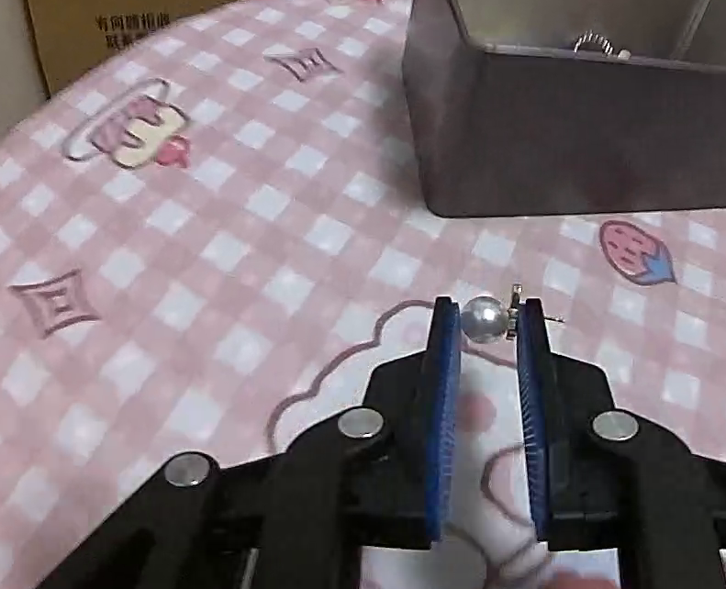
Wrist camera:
Prompt: distance camera the spot at pixel column 347, row 106
(Unit: inches) Reply in plain English.
Response: The spot at pixel column 347, row 106 sits about 8.5 inches away.

Prompt: From where this photo was taken, how far away is the spot at pixel column 117, row 350 in inches? Reply in plain English.
Response: Close to 6.0 inches.

Prompt: Quick one: depth of the spot at pixel column 685, row 405 in inches? Reply in plain English.
Response: It's roughly 5.9 inches from the lens.

